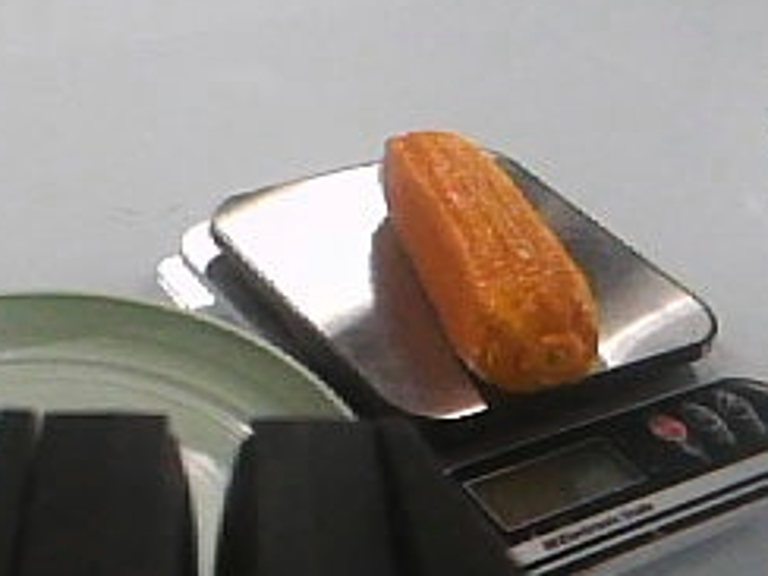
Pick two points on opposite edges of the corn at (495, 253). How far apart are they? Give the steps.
True size ≈ 4.3 cm
Edges: (427, 288), (548, 227)
Size in the image = √((548 − 427)² + (288 − 227)²) = 136 px
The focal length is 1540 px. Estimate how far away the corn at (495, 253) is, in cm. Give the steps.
Depth = focal length × true size / size in the image = 1540 × 4.3 / 136 = 48.7 cm
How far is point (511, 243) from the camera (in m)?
0.486
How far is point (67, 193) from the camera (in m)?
0.641
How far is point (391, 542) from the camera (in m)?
0.099
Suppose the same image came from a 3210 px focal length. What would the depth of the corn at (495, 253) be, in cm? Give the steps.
Depth = focal length × true size / size in the image = 3210 × 4.3 / 136 = 101.5 cm
